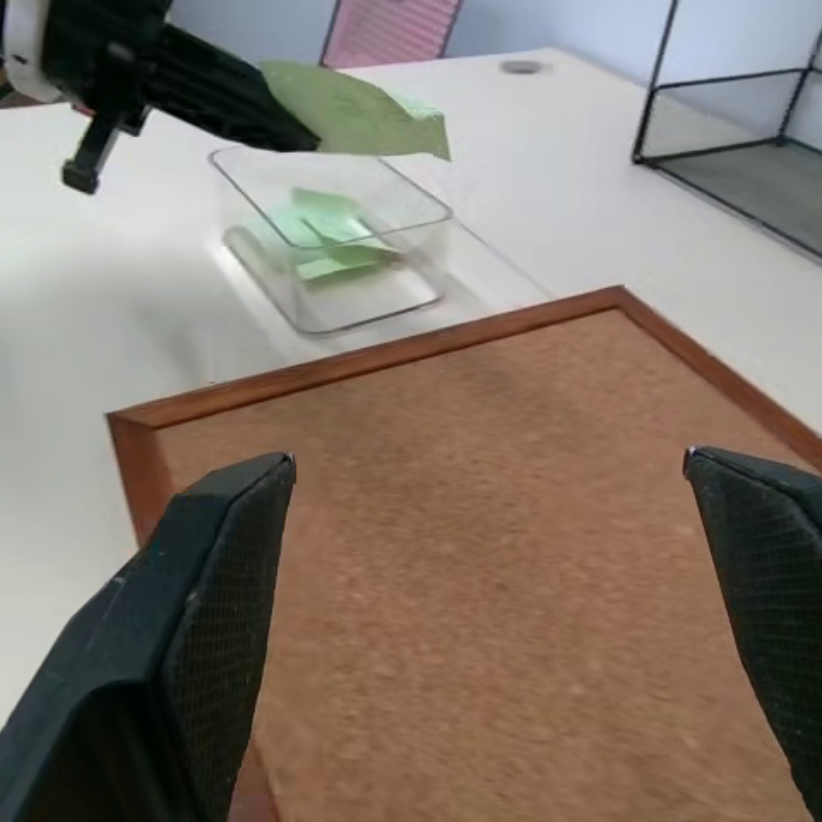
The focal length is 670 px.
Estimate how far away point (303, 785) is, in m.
0.187
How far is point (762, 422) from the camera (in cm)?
31.7
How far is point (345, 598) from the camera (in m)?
0.234
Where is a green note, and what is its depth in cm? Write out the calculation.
Location: (351, 112)
Edges: (273, 93), (450, 152)
Size in pixels = √((450 - 273)² + (152 - 93)²) = 187 px
Physical size ≈ 8.1 cm
Distance = focal length · physical size / size in pixels = 670 · 8.1 / 187 = 29.0 cm
